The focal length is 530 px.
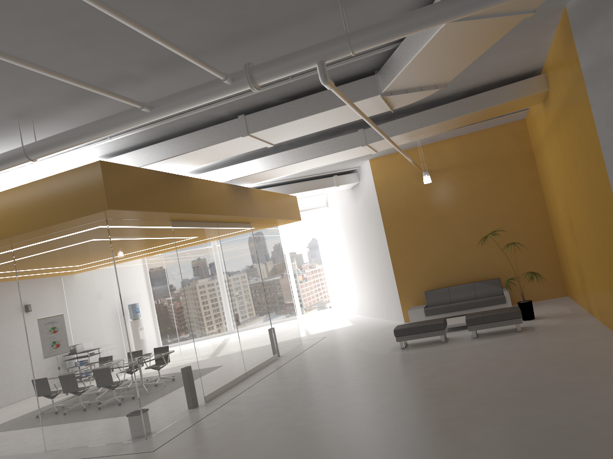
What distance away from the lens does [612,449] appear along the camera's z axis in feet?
14.2

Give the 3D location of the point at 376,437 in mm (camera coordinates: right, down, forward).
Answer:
(765, 2269, 5773)

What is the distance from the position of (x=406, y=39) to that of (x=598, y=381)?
4.57 metres

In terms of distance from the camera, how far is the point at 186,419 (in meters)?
8.42

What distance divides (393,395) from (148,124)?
206 inches

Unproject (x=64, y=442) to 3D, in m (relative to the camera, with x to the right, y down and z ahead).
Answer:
(-3.69, 3.26, 8.12)

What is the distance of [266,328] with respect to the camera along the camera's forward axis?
1231 cm

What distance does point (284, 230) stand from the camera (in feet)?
72.2

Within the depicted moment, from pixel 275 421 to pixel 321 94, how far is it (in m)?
4.63

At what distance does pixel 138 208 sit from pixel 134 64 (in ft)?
8.66

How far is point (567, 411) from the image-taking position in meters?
5.39

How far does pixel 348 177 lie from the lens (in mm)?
15518

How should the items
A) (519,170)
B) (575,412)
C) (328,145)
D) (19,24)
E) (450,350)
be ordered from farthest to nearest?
(519,170)
(328,145)
(450,350)
(575,412)
(19,24)

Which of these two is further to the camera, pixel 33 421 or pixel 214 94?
pixel 33 421

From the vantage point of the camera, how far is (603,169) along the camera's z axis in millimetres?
6573

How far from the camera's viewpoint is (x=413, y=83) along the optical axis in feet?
23.6

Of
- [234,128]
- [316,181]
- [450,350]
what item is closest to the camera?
[234,128]

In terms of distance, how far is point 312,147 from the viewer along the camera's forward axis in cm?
1038

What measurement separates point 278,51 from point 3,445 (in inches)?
296

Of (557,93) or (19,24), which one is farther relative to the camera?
(557,93)

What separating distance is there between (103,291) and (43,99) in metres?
2.99

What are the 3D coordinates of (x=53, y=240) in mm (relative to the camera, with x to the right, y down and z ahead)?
(-3907, 171, 8201)

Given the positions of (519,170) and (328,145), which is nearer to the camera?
(328,145)
